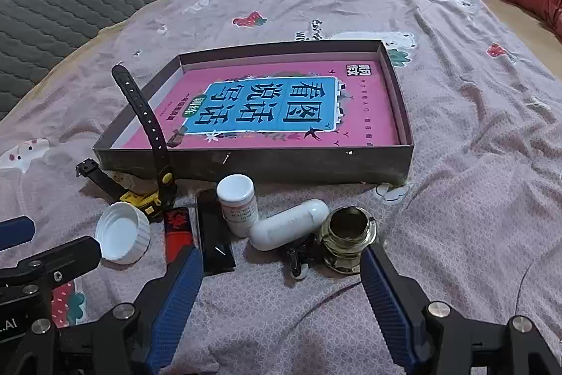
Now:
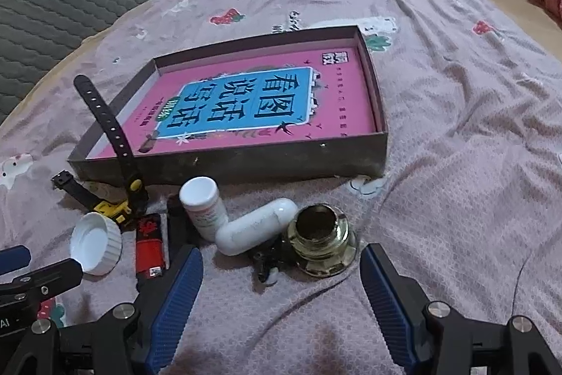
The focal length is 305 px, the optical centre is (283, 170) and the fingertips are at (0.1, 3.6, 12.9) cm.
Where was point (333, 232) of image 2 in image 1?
[364, 233]
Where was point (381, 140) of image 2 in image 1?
[405, 152]
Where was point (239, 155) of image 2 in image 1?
[269, 157]
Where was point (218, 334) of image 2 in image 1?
[254, 324]
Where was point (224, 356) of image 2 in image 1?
[260, 345]
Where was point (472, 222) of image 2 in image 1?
[483, 230]
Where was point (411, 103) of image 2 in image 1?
[430, 119]
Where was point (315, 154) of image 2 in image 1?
[343, 161]
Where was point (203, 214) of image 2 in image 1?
[239, 210]
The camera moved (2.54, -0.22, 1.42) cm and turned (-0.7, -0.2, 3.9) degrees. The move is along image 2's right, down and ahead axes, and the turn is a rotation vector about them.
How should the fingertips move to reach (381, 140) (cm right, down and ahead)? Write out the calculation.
Same point in image 1: (405, 152)
Lens distortion: too large to triangulate
Estimated depth ~ 19.8 cm
Right of the camera ~ 6.6 cm
Down from the camera ~ -2.0 cm
From the fingertips = (right, down, depth) - fingertips = (6.6, -2.0, 19.8) - (0.1, 3.6, 12.9) = (6.5, -5.6, 6.9) cm
Is that point where the fingertips would close? no
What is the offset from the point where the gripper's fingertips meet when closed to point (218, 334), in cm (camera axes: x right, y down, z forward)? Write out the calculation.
Same point in image 1: (254, 324)
Lens distortion: too large to triangulate
Estimated depth ~ 15.2 cm
Right of the camera ~ -3.7 cm
Down from the camera ~ 9.3 cm
From the fingertips = (right, down, depth) - fingertips = (-3.7, 9.3, 15.2) - (0.1, 3.6, 12.9) = (-3.8, 5.7, 2.3) cm
Is that point where the fingertips would close? no
